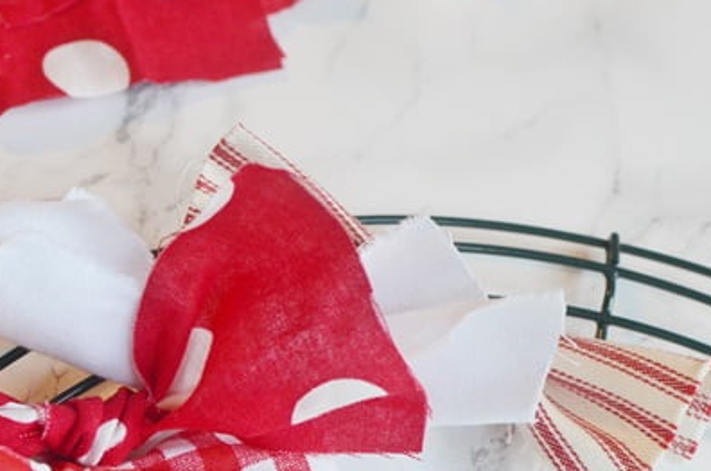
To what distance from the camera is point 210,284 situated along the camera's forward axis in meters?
0.50

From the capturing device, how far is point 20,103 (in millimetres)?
649

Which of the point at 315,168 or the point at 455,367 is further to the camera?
the point at 315,168

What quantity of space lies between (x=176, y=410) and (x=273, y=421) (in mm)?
37

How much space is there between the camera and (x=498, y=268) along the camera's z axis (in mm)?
622

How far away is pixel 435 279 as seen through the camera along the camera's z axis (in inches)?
20.1

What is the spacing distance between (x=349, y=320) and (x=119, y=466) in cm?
9

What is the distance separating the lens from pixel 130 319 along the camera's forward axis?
0.50 meters

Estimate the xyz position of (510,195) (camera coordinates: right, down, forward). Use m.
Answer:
(0.07, -0.02, 0.66)

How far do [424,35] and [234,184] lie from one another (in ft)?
0.83

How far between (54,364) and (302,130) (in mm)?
178

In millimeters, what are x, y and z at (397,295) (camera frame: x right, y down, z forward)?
(15, 21, 512)

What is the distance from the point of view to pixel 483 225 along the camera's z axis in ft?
2.00

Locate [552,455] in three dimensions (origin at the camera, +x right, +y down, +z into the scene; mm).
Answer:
(71, 80, 523)

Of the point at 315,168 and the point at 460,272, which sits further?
the point at 315,168

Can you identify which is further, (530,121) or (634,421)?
(530,121)

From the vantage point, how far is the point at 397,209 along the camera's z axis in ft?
2.13

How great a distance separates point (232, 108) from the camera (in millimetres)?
680

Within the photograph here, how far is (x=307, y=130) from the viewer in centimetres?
68

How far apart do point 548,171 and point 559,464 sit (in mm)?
192

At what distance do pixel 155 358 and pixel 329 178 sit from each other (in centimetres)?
18
